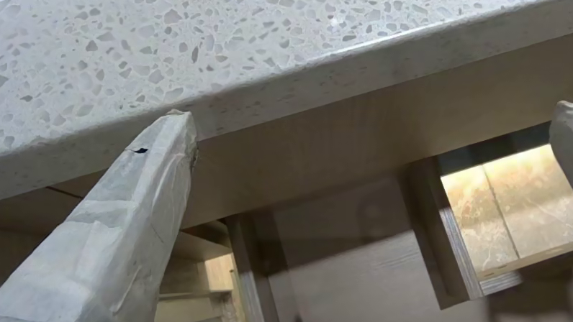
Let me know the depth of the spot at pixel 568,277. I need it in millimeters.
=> Approximately 662mm.
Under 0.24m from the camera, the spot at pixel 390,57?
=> Yes
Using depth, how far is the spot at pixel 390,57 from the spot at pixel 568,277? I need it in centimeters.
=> They're about 66.0cm apart.
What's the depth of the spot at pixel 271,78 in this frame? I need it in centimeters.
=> It's roughly 16.4cm from the lens.
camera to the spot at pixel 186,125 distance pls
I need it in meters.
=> Roughly 0.131m from the viewpoint.
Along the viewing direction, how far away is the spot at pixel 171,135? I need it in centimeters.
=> Estimated at 12.2cm.
